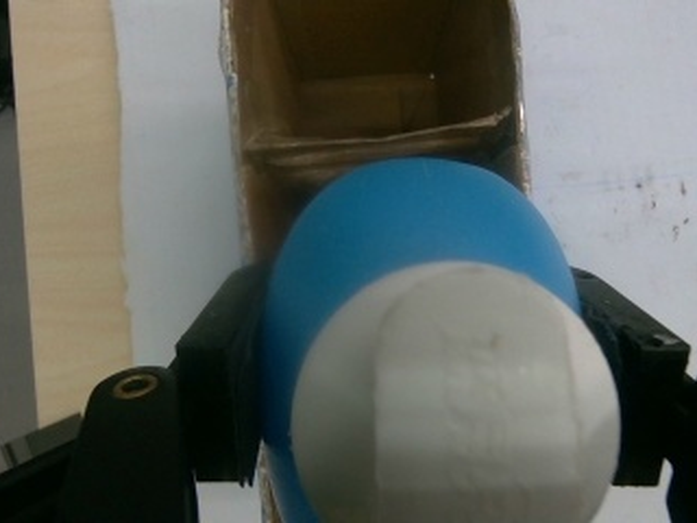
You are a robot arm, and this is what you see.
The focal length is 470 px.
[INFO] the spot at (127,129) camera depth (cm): 35.3
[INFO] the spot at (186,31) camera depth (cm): 35.2
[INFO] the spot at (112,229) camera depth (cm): 36.1
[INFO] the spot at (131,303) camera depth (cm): 35.0
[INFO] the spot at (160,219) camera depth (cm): 34.9
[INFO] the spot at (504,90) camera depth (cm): 17.6
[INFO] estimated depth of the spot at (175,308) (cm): 34.7
